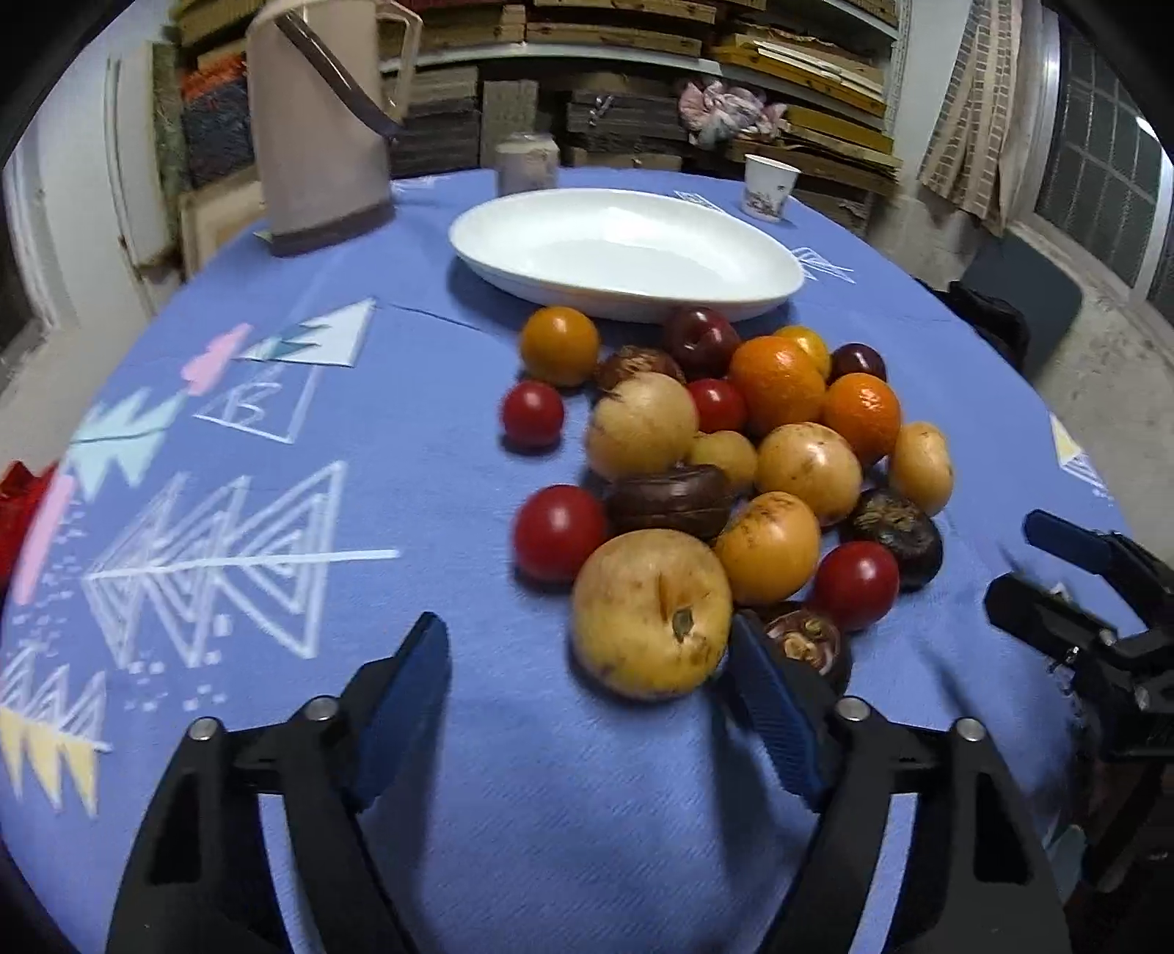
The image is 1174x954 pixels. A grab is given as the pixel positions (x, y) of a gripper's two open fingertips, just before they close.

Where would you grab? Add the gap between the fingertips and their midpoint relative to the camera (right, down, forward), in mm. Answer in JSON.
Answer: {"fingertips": [[470, 458], [581, 396]], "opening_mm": 59, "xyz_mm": [-25, -31, 186]}

